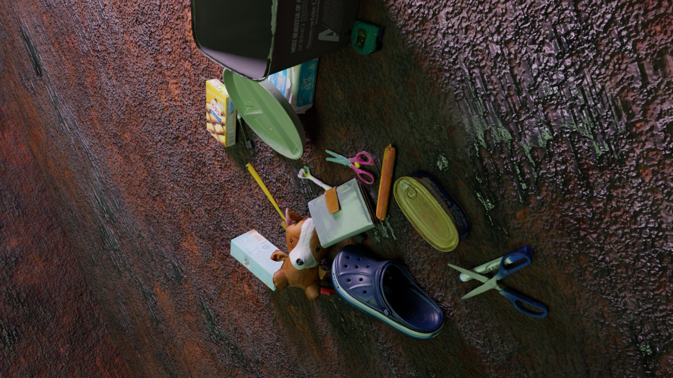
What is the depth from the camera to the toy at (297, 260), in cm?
105.4
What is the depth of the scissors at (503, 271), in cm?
78.5
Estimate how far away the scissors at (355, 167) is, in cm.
94.3
